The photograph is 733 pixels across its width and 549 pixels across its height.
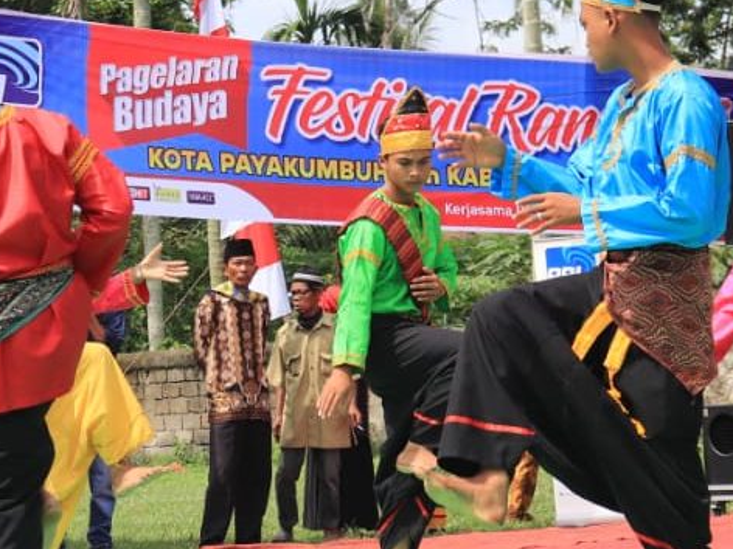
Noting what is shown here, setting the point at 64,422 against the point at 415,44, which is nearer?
the point at 64,422

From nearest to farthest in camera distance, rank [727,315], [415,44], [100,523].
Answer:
[727,315]
[100,523]
[415,44]

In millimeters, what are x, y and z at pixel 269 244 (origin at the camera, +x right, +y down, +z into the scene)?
(-692, -216, 16427)

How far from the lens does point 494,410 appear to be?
5.74 m

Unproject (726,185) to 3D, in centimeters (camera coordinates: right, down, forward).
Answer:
(90, -22, 585)

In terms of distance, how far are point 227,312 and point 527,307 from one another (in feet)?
26.1

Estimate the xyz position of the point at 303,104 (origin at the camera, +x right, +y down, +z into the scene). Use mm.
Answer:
(-386, -1041, 14143)

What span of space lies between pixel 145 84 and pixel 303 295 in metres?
1.70

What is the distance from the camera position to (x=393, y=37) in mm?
31538

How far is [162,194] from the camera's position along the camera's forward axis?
534 inches

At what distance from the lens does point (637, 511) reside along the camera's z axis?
224 inches

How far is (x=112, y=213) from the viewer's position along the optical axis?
580 cm

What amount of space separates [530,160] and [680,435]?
905 millimetres

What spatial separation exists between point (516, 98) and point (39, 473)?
9.12 m

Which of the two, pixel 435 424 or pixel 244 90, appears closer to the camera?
pixel 435 424

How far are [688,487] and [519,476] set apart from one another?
8603mm

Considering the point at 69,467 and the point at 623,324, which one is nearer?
the point at 623,324

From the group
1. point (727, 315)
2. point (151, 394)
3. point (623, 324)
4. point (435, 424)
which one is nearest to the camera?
point (623, 324)

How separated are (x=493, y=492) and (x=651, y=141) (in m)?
0.96

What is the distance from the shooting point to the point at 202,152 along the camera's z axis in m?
13.8

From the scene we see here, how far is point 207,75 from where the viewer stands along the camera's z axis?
1381 centimetres

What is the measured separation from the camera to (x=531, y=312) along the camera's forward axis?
582cm

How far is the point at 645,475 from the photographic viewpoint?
5.67 metres
